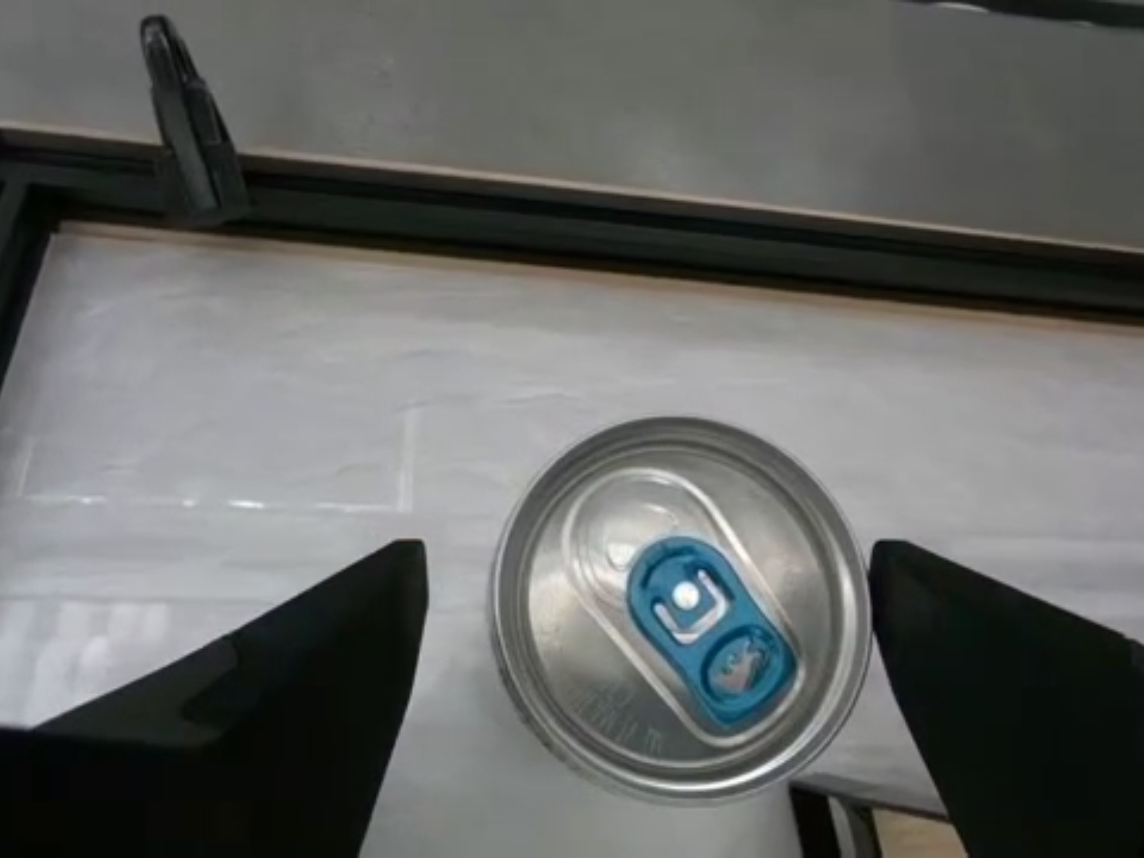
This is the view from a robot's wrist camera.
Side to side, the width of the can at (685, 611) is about 0.05 metres.
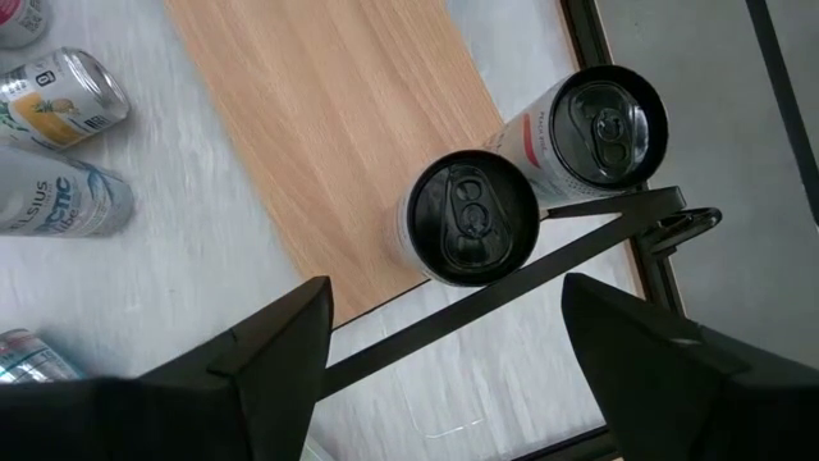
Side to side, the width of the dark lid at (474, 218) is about 0.05 metres.
